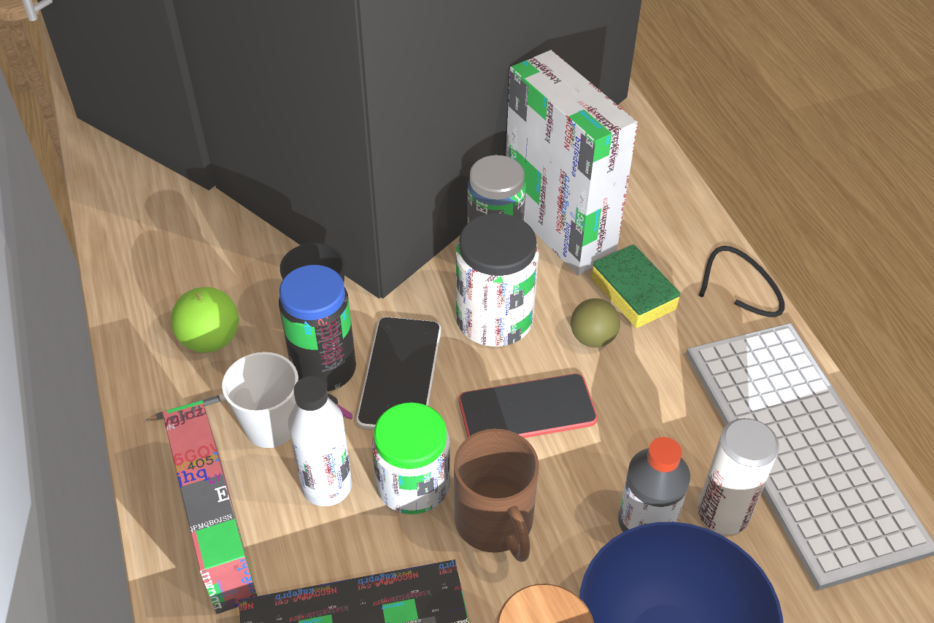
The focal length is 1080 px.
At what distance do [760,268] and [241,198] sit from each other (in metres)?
0.65

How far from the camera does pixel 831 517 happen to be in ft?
3.50

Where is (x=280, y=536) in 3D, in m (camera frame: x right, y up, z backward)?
(-0.185, -0.223, -1.067)

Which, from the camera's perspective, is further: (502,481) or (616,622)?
(502,481)

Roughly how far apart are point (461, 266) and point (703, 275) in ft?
1.07

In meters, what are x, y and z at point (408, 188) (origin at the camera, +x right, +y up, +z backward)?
(-0.064, 0.136, -1.190)

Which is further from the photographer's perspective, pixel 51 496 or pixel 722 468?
pixel 51 496

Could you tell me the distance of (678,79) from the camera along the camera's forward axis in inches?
108.15

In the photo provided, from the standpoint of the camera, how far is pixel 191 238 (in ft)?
4.37

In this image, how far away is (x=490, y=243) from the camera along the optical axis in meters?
1.15

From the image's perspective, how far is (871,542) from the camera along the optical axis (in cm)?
104.9

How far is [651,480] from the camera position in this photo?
99.4 cm

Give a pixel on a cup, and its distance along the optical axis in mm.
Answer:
(262,392), 1147 mm

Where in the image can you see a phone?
[398,367]

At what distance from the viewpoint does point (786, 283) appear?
90.32 inches

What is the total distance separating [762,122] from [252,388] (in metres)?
1.86

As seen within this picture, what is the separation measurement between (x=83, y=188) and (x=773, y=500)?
0.93 m

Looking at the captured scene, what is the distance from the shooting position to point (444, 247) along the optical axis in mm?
1324

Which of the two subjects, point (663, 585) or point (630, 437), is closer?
point (663, 585)
